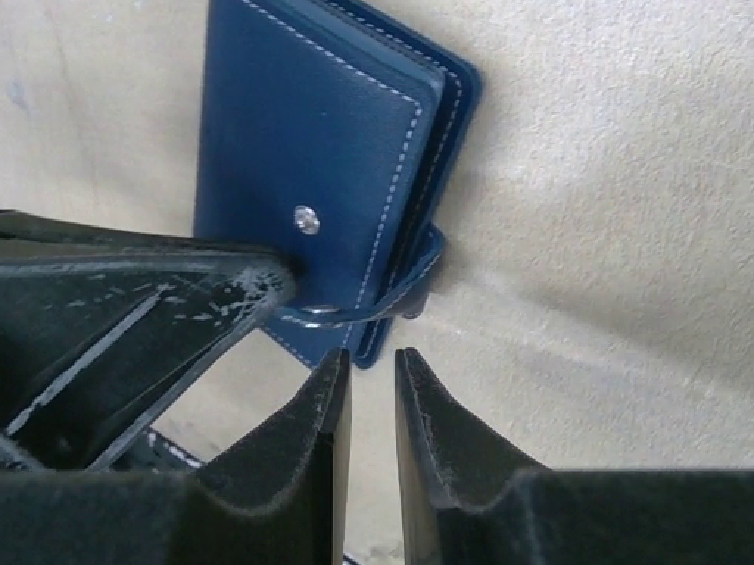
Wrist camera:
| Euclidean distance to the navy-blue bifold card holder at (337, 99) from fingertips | 2.4in |
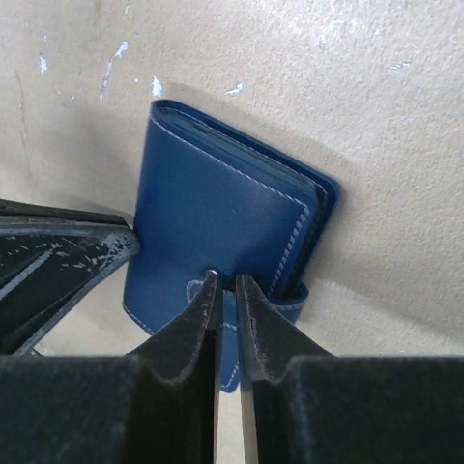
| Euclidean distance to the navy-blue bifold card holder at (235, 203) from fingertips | 1.1in |
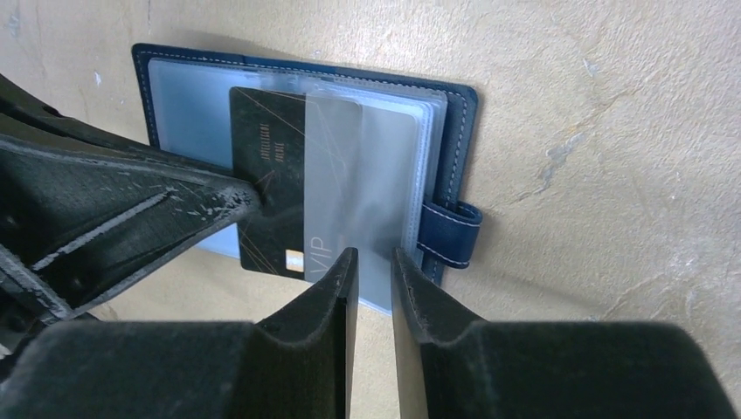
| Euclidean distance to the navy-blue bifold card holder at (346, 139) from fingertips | 1.8in |
